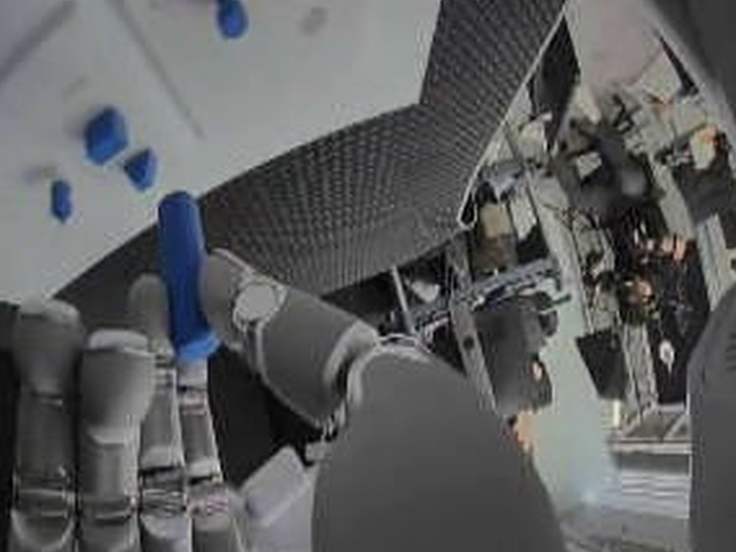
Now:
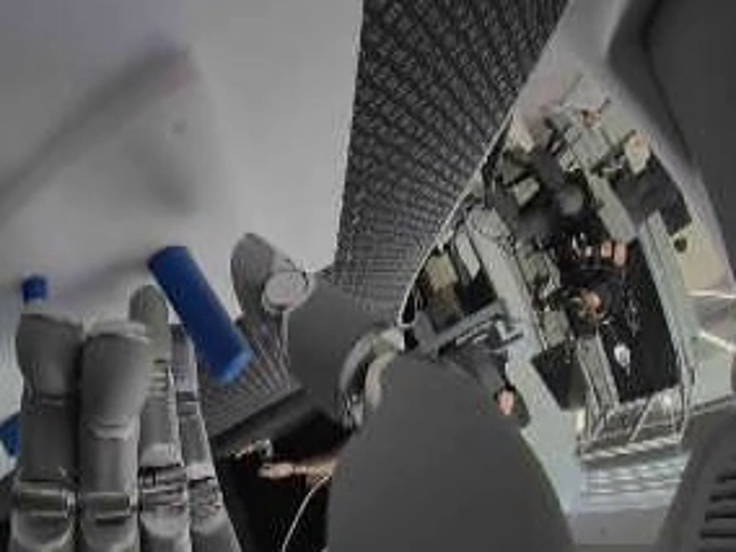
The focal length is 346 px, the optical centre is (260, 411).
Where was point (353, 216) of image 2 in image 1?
[437, 63]
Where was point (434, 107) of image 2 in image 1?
out of view
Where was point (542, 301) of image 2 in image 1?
[594, 279]
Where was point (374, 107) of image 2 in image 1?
out of view
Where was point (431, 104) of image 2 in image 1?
out of view
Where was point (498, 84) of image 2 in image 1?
out of view
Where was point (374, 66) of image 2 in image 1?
out of view
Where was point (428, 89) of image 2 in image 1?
out of view
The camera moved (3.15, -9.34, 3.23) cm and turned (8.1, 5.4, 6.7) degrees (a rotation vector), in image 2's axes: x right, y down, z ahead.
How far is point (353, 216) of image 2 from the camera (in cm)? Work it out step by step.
In image 1: (437, 63)
Lens distortion: too large to triangulate
Estimated depth: about 18.8 cm
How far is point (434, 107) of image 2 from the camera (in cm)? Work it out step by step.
In image 1: out of view, so can't triangulate
Estimated depth: about 12.3 cm
